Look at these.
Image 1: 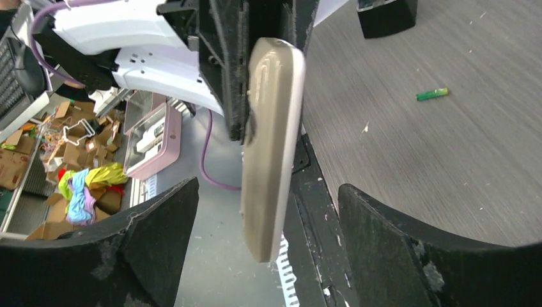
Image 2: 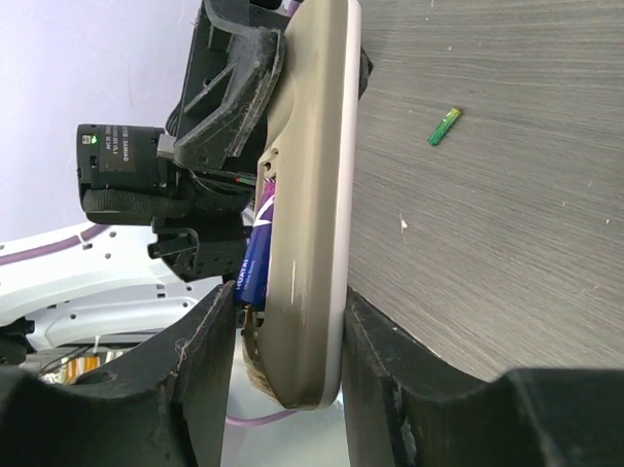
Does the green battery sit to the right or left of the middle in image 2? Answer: right
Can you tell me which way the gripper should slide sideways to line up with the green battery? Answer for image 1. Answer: right
